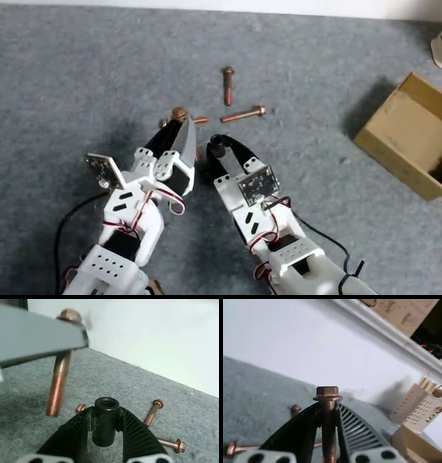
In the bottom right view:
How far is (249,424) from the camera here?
25.2 cm

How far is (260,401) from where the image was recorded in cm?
31.3

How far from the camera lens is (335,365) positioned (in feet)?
1.65

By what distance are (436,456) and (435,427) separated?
0.46 meters

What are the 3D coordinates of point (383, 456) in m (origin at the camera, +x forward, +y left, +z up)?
(0.075, -0.023, -0.035)

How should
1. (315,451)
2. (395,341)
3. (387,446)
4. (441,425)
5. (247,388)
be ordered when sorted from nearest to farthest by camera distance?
1. (387,446)
2. (315,451)
3. (247,388)
4. (395,341)
5. (441,425)

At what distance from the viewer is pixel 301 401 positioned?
0.39 meters

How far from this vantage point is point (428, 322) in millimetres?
1051

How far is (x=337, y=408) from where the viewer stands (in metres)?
0.11

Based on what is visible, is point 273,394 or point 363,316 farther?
point 363,316

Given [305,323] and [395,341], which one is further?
[395,341]

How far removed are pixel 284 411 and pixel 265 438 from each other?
0.260 feet

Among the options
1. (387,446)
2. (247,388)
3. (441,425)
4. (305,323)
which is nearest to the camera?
(387,446)

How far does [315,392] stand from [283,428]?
36.8 centimetres

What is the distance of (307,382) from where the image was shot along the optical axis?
0.50 metres

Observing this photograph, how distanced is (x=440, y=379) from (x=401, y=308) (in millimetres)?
355

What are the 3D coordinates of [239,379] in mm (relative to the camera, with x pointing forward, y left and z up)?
(336, 194, 2)

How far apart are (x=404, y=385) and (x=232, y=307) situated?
1.983 feet

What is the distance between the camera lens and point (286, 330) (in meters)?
0.41

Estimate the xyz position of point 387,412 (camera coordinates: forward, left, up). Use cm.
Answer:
(65.3, -22.3, -12.5)

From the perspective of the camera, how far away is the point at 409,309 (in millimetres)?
507

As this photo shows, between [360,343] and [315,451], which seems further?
[360,343]

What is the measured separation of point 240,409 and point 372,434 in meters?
0.25
